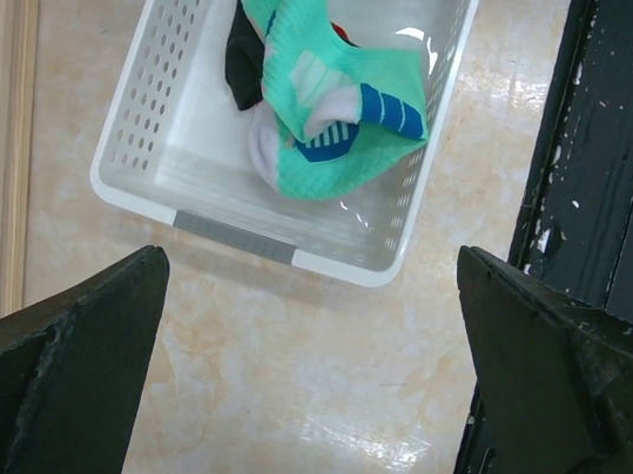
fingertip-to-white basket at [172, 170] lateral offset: Left 111 mm.
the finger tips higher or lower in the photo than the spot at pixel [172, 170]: Lower.
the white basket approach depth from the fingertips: 196 mm.
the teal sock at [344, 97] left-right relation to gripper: Right.
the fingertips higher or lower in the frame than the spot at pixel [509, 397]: Higher.
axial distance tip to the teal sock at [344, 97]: 166 mm.
